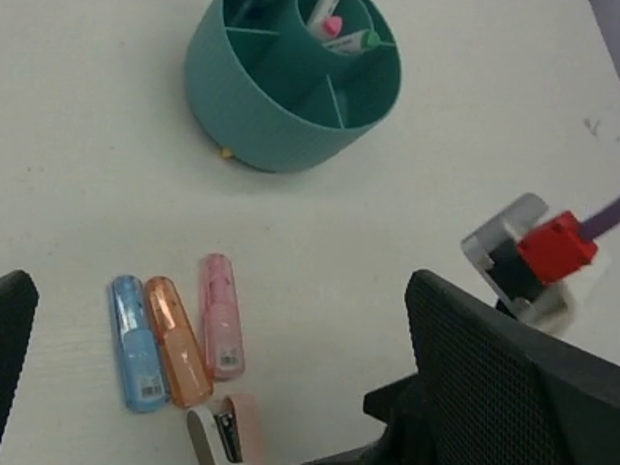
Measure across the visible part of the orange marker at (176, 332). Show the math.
Real size ~ 8.3 cm
Edge pixels: (162, 277), (195, 403)
Size in the image = sqrt((195 - 162)**2 + (403 - 277)**2) = 130 px
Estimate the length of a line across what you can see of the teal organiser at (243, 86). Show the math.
Real size ~ 15.9 cm
Edge pixels: (186, 66), (398, 85)
Size in the image = sqrt((398 - 186)**2 + (85 - 66)**2) = 213 px
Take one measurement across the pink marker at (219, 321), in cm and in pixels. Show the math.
Real size ~ 8.5 cm
Edge pixels: (211, 254), (227, 378)
Size in the image = sqrt((227 - 211)**2 + (378 - 254)**2) = 125 px
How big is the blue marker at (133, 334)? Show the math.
Real size ~ 8.5 cm
Edge pixels: (122, 276), (149, 411)
Size in the image = sqrt((149 - 122)**2 + (411 - 276)**2) = 138 px
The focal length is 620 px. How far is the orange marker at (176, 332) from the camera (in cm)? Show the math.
Distance = focal length * real size / size in the image = 620 * 8.3 / 130 = 39.6 cm
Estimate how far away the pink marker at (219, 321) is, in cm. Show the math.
Distance = focal length * real size / size in the image = 620 * 8.5 / 125 = 42.2 cm
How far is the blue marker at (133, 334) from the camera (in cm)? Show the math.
Distance = focal length * real size / size in the image = 620 * 8.5 / 138 = 38.2 cm
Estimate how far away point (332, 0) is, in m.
0.420
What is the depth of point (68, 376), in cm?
37.2
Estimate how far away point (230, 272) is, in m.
0.435
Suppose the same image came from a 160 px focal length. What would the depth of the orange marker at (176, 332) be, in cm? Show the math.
Distance = focal length * real size / size in the image = 160 * 8.3 / 130 = 10.2 cm
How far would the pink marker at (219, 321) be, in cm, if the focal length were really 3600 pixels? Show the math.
Distance = focal length * real size / size in the image = 3600 * 8.5 / 125 = 244.8 cm
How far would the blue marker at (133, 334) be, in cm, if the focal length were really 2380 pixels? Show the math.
Distance = focal length * real size / size in the image = 2380 * 8.5 / 138 = 146.6 cm
